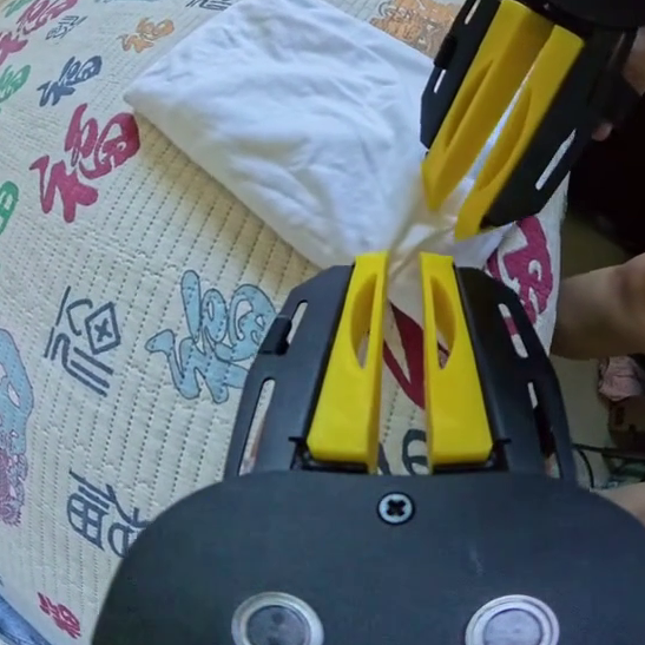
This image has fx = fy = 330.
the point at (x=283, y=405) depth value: 79mm
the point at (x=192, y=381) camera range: 198mm
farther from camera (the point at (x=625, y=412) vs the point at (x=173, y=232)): the point at (x=625, y=412)
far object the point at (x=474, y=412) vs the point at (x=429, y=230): the point at (x=429, y=230)
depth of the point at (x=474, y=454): 62mm
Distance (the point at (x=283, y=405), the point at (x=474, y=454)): 44mm
